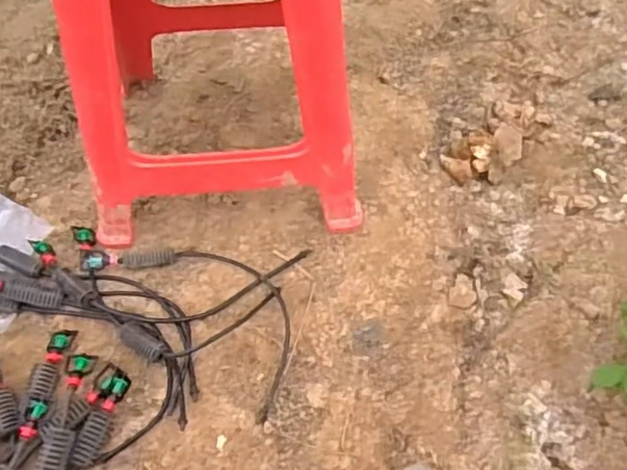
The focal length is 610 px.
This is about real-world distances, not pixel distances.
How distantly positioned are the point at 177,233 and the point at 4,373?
0.925 ft

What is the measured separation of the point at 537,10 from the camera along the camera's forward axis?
118.6 centimetres

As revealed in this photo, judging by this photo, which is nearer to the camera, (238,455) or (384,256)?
(238,455)

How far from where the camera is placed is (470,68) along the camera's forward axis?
1.11m

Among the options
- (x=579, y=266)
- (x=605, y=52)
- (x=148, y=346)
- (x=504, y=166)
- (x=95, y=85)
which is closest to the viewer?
(x=95, y=85)

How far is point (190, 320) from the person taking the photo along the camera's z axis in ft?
2.56

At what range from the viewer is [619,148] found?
0.96 m

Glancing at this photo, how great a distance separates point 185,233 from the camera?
86.8cm

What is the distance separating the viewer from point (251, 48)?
1118mm

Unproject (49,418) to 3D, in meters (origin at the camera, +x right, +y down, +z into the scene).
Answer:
(-0.290, 0.202, 0.666)

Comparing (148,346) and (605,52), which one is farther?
(605,52)

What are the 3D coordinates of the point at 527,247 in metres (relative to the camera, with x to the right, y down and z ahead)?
(0.296, 0.018, 0.853)

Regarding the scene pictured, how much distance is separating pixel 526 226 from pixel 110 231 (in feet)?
1.93

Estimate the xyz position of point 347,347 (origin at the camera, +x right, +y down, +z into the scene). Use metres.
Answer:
(0.043, 0.141, 0.765)

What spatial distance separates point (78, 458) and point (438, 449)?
39.3 cm

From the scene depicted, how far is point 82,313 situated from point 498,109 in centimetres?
72.4

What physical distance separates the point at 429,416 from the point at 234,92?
25.20 inches

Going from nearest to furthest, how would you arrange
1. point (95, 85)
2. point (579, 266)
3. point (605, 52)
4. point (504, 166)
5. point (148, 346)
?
point (95, 85) → point (148, 346) → point (579, 266) → point (504, 166) → point (605, 52)

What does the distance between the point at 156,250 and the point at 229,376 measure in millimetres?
218

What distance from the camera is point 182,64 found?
110.3 centimetres

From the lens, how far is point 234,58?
3.643 feet

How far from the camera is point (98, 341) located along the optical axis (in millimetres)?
762
